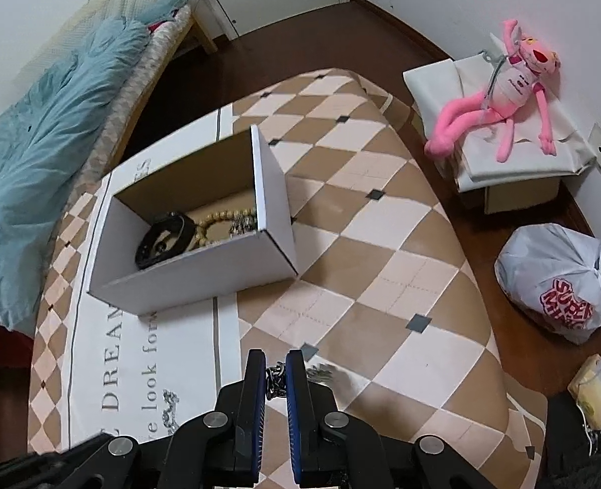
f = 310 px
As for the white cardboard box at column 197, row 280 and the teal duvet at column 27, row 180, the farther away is the teal duvet.
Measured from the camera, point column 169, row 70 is 196 centimetres away.
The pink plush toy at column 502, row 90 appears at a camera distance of 52 centimetres.
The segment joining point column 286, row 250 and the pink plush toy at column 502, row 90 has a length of 66 centimetres.
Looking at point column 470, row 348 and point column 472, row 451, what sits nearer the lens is point column 472, row 451.
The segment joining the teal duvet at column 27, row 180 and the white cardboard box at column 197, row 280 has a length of 49 centimetres.
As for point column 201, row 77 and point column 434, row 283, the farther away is point column 201, row 77.
